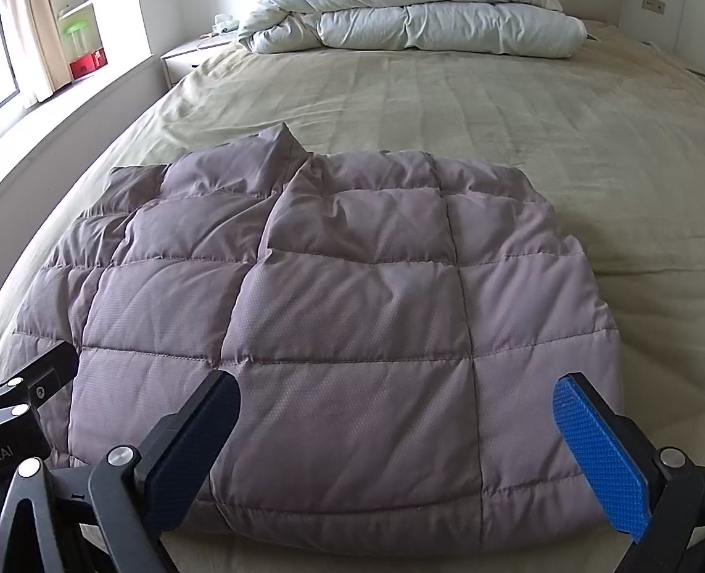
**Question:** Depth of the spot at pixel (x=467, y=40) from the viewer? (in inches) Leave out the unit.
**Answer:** 32.0

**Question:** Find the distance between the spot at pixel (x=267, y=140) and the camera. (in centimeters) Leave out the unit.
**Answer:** 32.0

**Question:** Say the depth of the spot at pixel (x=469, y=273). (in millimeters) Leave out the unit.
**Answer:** 245

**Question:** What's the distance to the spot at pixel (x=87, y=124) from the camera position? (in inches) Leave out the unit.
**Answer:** 47.3

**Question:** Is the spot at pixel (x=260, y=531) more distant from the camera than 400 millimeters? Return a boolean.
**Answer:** False

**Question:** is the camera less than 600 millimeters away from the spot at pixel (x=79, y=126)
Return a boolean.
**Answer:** False

